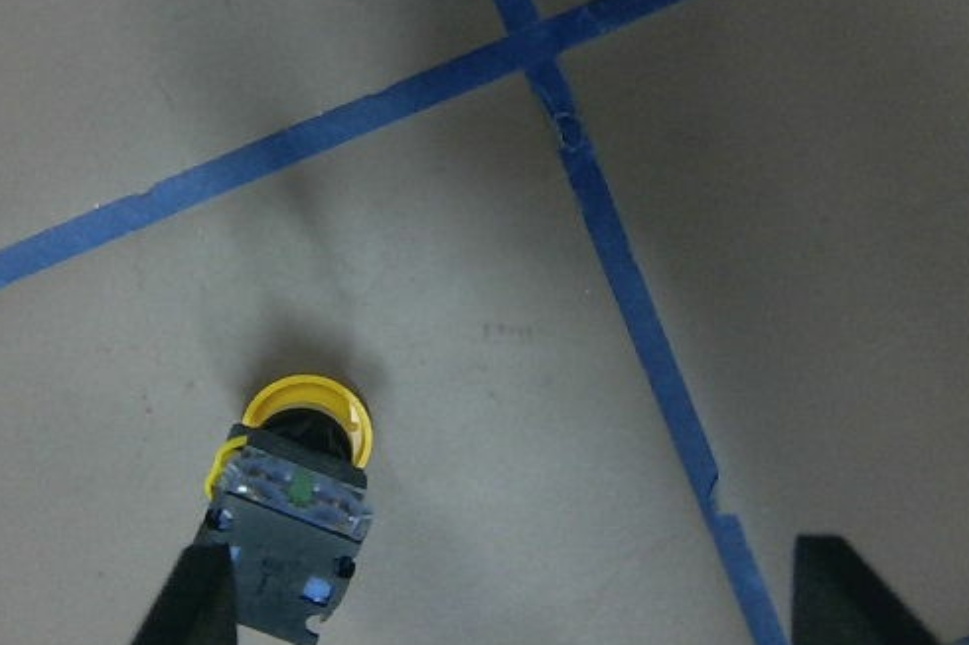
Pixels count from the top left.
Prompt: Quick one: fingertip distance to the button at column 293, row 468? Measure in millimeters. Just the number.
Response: 75

